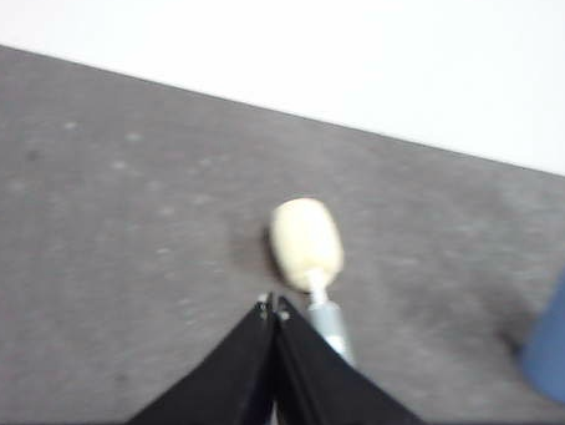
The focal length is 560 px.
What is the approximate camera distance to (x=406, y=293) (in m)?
0.522

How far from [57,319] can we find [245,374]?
0.287 metres

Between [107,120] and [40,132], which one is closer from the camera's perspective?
[40,132]

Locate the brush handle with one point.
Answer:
(327, 325)

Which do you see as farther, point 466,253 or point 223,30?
point 223,30

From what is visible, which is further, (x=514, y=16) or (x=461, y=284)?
(x=514, y=16)

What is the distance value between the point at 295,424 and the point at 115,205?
411 mm

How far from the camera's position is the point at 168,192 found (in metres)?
0.529

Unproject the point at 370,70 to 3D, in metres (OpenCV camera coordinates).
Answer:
(0.129, -0.209, 0.829)

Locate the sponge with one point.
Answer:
[306, 243]

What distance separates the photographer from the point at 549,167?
3.329 ft

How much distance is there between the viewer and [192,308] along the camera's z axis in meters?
0.400

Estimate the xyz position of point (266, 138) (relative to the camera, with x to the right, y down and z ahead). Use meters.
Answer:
(-0.020, -0.096, 0.734)

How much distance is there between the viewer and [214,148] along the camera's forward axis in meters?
0.650

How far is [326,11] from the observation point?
2.513ft

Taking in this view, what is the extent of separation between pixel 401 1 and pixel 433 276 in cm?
41.6

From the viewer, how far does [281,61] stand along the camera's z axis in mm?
787

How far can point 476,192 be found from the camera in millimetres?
832

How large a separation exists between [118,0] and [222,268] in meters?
0.414
